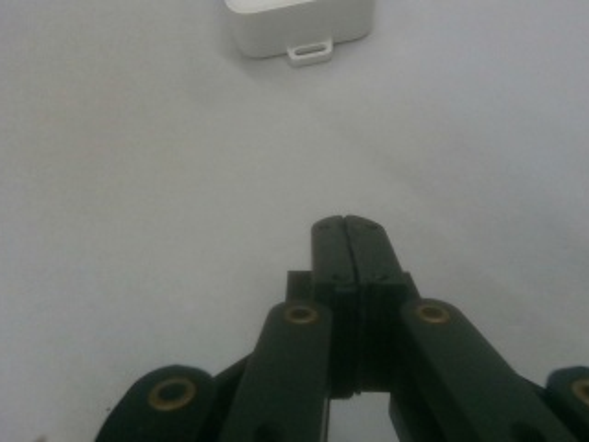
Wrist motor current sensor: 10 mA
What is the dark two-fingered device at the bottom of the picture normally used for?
It is a gripper, used for grasping and picking up objects.

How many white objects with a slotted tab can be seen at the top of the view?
There is one white object with a slotted tab.

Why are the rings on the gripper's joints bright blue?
They aren't blue; they're brassy gold.

The surface at [243, 93] — depth?
Roughly 195 millimetres.

Note to self: check how much farther the spot located at [299, 26] is from the camera than the surface at [356, 247].
Roughly 94 millimetres.

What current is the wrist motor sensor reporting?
The wrist motor sensor is reporting 10 mA.

